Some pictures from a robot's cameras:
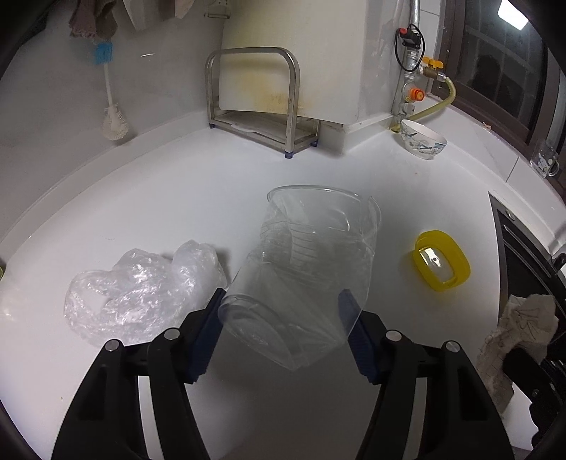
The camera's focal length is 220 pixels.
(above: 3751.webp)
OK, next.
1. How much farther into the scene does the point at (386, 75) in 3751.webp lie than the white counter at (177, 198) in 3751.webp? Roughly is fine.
9 cm
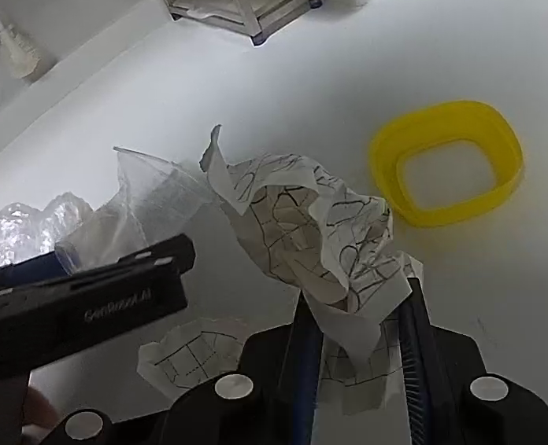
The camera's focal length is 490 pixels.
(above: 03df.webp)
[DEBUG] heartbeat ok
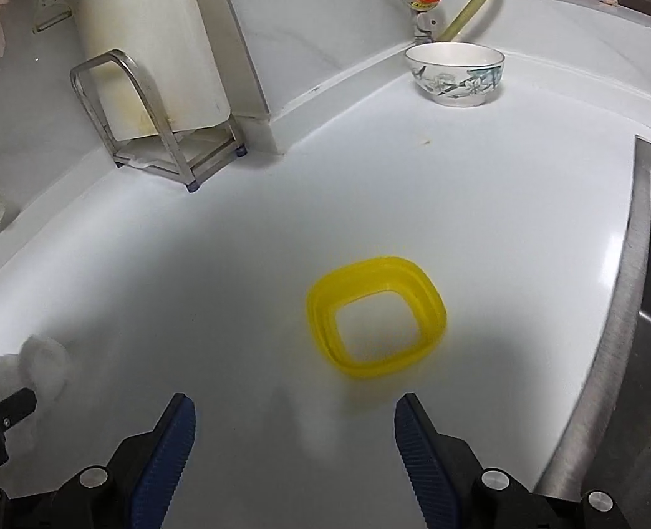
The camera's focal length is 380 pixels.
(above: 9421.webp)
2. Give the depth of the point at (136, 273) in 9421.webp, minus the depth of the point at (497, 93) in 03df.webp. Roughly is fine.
4 cm
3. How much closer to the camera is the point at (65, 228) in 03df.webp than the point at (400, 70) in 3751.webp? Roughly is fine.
6 cm
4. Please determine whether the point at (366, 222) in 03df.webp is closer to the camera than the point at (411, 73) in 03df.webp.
Yes
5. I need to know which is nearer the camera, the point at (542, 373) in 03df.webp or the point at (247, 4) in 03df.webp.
The point at (542, 373) in 03df.webp
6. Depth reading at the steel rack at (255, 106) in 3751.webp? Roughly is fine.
30 cm
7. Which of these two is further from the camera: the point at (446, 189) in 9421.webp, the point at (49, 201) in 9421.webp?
The point at (49, 201) in 9421.webp
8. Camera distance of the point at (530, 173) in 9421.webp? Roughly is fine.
30 cm
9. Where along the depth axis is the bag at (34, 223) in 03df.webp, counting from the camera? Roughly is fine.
30 cm
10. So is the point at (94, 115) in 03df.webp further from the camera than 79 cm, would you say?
No
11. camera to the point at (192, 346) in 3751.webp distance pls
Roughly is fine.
7 cm
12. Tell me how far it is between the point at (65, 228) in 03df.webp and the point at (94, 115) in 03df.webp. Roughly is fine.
21 cm
